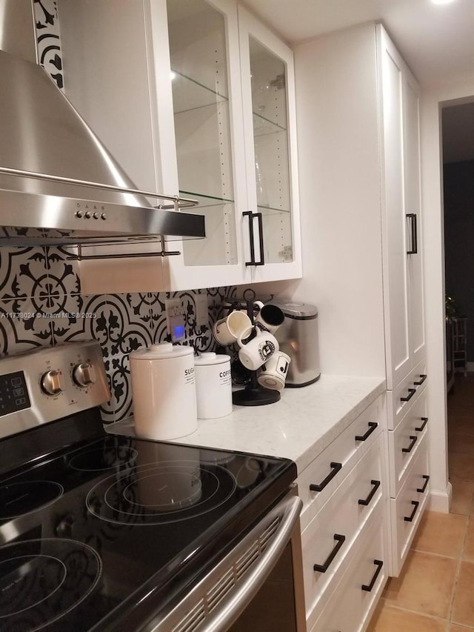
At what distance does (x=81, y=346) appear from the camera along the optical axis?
50.2 inches

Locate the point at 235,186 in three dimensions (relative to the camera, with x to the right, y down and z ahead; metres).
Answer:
(0.00, -0.39, 1.47)

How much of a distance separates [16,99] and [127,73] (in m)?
0.35

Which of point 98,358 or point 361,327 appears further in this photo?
point 361,327

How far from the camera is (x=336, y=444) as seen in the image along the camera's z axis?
1.36 m

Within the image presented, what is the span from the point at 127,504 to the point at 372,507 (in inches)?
40.7

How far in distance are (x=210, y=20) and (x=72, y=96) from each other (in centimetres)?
45

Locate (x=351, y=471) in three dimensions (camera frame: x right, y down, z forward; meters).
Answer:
(0.34, 0.46, 1.47)

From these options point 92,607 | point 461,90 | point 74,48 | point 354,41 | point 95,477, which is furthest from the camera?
point 461,90

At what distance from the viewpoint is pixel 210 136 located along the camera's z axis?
1.43m

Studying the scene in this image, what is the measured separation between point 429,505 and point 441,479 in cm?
16

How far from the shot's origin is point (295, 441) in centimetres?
121

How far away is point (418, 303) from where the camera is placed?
2270mm

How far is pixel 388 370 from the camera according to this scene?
1782 mm

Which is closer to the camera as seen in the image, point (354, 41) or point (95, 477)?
point (95, 477)

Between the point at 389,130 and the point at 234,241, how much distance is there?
790mm

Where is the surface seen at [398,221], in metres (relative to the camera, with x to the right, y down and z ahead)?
(0.62, -0.36, 1.90)

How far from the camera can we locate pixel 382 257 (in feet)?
5.77

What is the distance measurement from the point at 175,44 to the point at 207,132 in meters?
0.24

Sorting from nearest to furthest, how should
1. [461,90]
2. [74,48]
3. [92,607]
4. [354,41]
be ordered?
[92,607], [74,48], [354,41], [461,90]

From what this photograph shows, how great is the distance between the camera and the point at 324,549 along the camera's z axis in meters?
1.29

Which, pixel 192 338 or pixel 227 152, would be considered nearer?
pixel 227 152

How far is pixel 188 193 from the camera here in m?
1.34
